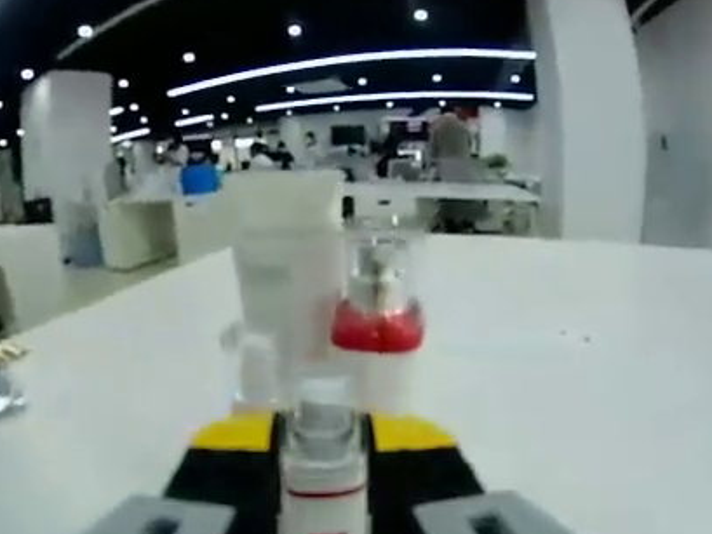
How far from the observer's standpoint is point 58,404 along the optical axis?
0.234 m

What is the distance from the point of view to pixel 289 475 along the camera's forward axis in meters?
0.101

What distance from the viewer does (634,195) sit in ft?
6.416

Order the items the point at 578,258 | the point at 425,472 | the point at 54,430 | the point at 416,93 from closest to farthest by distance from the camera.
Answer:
the point at 425,472 < the point at 54,430 < the point at 578,258 < the point at 416,93

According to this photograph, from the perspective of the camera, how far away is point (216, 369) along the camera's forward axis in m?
0.329

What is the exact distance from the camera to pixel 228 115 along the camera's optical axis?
5285 mm

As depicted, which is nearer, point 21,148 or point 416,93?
point 21,148

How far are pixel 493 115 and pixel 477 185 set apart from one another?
303.4 cm

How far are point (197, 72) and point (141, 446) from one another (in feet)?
19.213

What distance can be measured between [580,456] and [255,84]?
6118 mm

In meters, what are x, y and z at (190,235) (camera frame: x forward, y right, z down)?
(2.733, -1.334, -0.248)

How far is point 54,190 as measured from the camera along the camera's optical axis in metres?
3.135

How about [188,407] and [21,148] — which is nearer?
[188,407]

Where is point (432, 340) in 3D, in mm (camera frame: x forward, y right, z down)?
(387, 84, 80)

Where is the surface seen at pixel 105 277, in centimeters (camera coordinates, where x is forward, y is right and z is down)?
(293.5, -241.6, 12.7)

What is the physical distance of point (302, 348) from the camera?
155 mm

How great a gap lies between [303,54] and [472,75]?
2673 mm

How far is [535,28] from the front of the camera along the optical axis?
218.0 centimetres

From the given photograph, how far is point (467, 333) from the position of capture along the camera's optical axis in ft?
1.310

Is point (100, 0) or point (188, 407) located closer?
point (188, 407)

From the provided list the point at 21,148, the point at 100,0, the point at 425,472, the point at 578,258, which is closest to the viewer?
the point at 425,472

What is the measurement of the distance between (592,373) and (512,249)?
1.701ft

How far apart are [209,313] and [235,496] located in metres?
0.431
